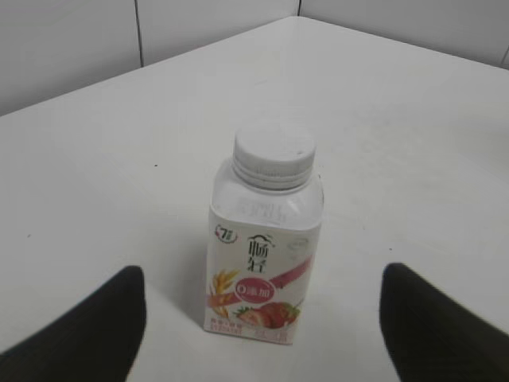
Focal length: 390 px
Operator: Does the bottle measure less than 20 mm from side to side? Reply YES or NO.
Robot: NO
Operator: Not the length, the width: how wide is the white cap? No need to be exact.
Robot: Something like 37 mm.
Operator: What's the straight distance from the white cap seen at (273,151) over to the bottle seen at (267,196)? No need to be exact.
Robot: About 21 mm.
